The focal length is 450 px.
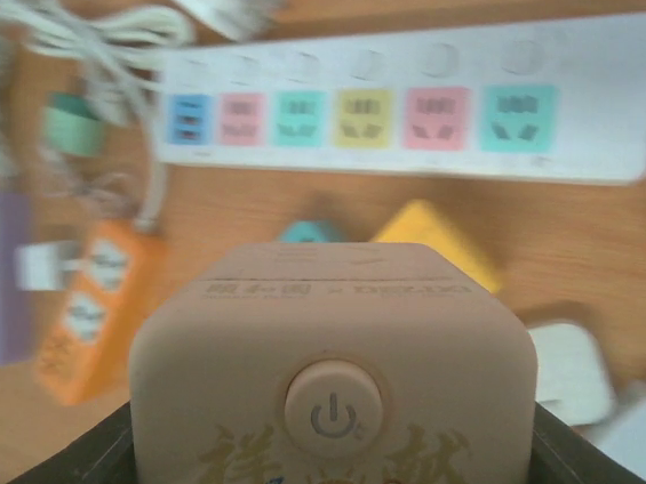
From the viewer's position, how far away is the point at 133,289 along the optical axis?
0.345 metres

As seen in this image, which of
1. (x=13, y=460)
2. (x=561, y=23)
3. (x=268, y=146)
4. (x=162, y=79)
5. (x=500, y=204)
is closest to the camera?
(x=561, y=23)

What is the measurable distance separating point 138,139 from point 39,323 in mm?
207

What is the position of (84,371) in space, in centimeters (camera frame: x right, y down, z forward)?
(-19.0, 10.3, 35.9)

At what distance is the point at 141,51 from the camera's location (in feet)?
1.111

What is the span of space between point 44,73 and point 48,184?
0.100 m

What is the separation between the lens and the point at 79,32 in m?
0.347

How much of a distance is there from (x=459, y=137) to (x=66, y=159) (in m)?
0.336

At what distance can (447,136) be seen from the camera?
23.9 centimetres

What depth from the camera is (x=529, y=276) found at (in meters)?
0.253

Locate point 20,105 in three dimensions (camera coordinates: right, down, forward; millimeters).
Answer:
(-283, -128, 421)

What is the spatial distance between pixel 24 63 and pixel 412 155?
0.385 meters

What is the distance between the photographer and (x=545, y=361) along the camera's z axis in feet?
0.775

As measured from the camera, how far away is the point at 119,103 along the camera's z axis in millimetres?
335

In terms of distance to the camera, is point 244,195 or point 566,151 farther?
point 244,195

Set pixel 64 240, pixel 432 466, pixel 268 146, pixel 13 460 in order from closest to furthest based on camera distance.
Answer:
pixel 432 466, pixel 268 146, pixel 64 240, pixel 13 460

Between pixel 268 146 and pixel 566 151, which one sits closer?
pixel 566 151

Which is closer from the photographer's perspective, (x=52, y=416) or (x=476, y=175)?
(x=476, y=175)

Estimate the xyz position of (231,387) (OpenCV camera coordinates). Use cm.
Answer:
(-1.2, 1.9, 5.9)

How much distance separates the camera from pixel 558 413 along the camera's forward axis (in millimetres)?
236

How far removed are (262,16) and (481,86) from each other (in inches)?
6.20

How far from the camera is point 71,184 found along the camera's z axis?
0.367 metres

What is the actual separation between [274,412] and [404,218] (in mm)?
172
